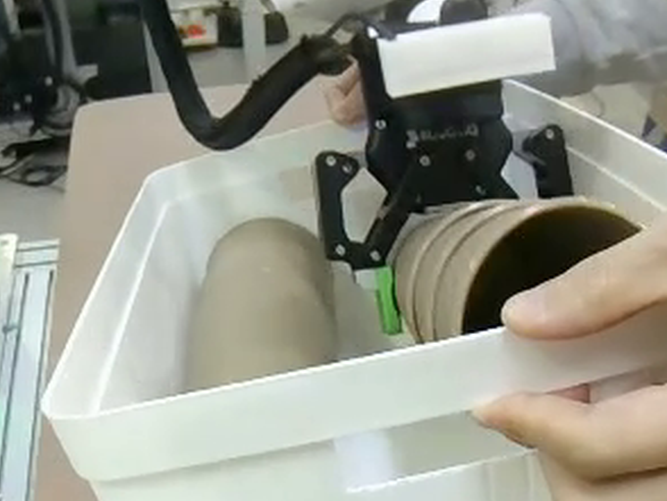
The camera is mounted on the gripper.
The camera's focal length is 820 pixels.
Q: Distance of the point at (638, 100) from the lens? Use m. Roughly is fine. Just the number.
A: 2.74
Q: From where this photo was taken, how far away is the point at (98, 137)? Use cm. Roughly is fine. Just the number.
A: 90
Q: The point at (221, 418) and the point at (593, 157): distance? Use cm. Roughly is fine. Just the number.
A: 28
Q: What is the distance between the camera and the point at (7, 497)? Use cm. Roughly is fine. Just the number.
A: 70
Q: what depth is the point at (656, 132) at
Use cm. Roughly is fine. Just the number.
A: 243
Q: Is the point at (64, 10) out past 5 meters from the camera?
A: no
